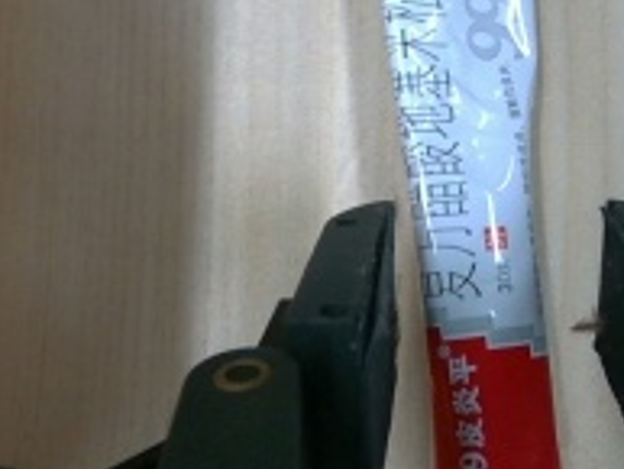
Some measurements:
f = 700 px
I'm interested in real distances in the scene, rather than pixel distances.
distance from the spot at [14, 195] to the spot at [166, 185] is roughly 3 cm
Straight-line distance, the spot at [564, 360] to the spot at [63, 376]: 9 cm.
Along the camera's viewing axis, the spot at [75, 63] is 14 cm out.
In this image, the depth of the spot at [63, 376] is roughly 14 cm.
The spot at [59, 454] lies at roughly 14 cm from the camera.
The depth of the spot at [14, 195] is 14 cm.
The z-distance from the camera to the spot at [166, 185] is 14 cm.
